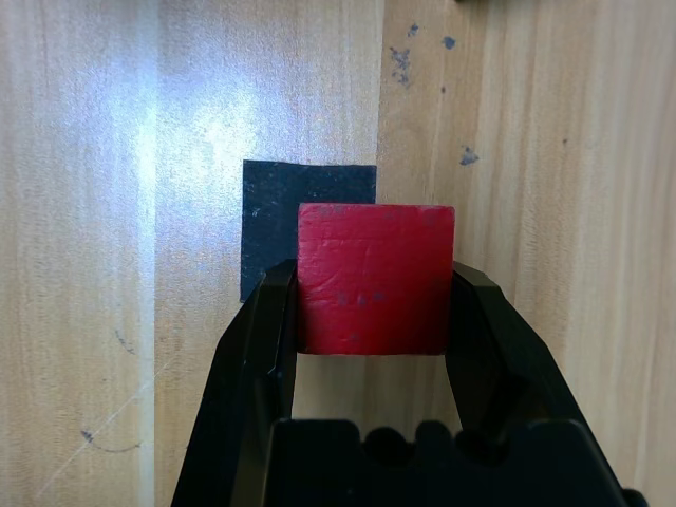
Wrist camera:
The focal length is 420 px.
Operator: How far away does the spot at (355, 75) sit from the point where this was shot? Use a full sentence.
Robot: The spot at (355, 75) sits 154 mm from the camera.
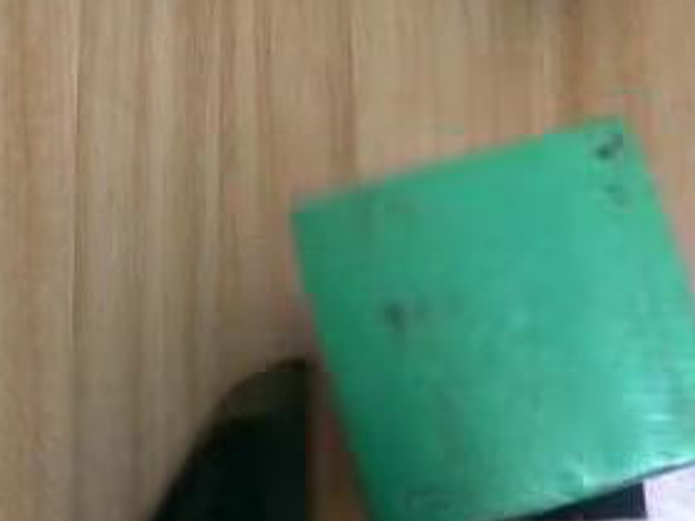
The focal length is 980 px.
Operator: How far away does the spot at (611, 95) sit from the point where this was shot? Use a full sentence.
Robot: The spot at (611, 95) sits 202 mm from the camera.
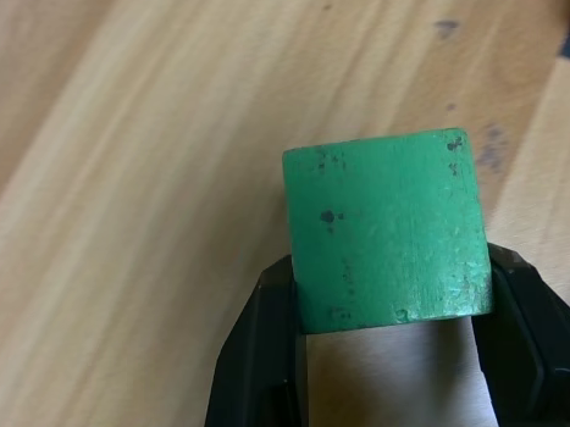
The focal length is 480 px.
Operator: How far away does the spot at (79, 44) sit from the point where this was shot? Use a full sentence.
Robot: The spot at (79, 44) sits 171 mm from the camera.
